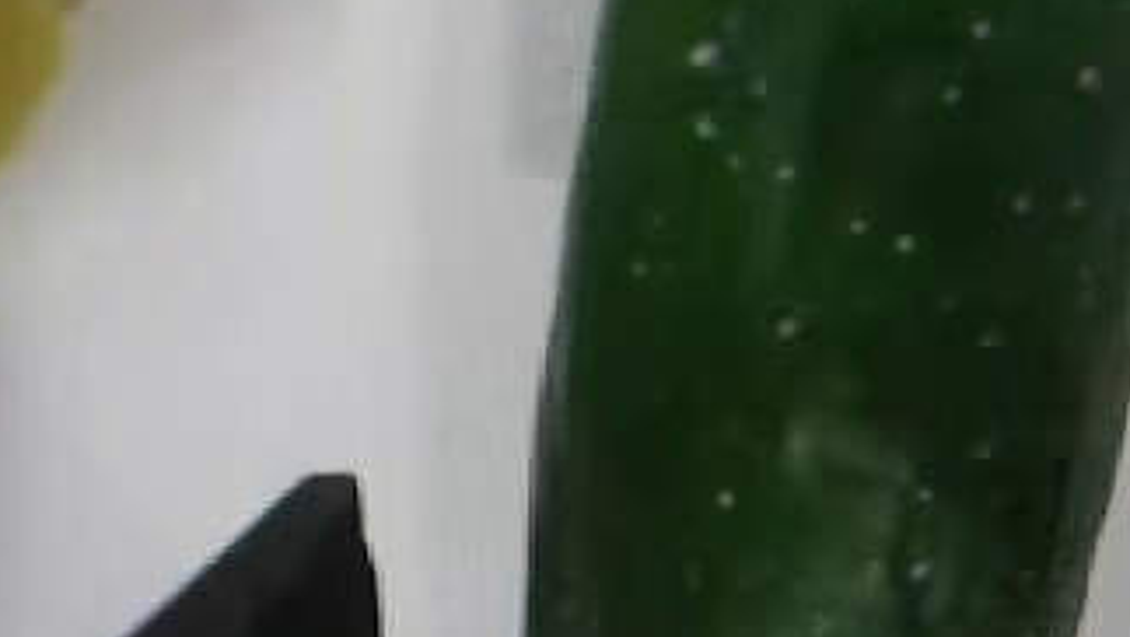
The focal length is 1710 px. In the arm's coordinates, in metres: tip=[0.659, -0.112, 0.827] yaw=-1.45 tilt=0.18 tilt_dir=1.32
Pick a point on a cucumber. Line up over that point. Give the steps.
Cucumber: at (872, 327)
Where the gripper would land: (758, 588)
Offset right in the picture ~ 0.007 m
Offset up in the picture ~ 0.020 m
Picture right, in the arm's axes = (cos(yaw), sin(yaw)) = (cos(-1.45), sin(-1.45)) = (0.121, -0.993)
Picture up, in the arm's axes = (-sin(yaw), cos(yaw)) = (0.993, 0.121)
Move = offset right * picture right + offset up * picture up = 0.007 * (0.121, -0.993) + 0.020 * (0.993, 0.121) = (0.021, -0.005) m
New position = tip + move = (0.659, -0.112) + (0.021, -0.005) = (0.680, -0.117) m
Length of the move = sqrt(0.021**2 + (-0.005)**2) = 0.022 m
Lined up to begin with (within 0.02 m)? 0.022 >= 0.02, so no
